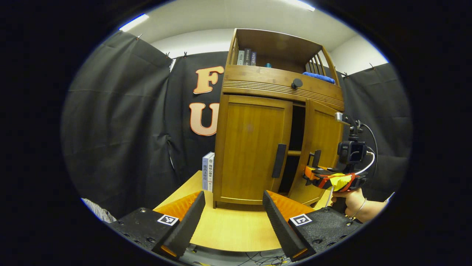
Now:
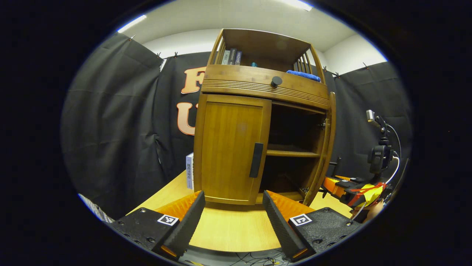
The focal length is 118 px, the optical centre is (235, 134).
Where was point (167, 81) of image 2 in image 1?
[178, 81]
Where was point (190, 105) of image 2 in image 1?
[203, 105]
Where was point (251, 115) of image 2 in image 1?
[273, 116]
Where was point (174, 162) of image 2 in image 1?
[186, 163]
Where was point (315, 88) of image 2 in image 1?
[331, 90]
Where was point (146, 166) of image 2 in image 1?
[158, 167]
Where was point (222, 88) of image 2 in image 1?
[244, 89]
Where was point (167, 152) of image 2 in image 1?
[179, 153]
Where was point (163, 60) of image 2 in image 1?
[172, 59]
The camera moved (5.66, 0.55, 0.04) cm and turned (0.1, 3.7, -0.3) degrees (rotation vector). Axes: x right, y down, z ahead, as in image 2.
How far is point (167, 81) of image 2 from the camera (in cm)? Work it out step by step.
Same point in image 1: (178, 81)
Lens distortion: too large to triangulate
Depth by eye ≈ 92.1 cm
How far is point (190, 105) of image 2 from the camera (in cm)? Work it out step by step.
Same point in image 1: (203, 105)
Lens distortion: too large to triangulate
Depth by eye ≈ 95.9 cm
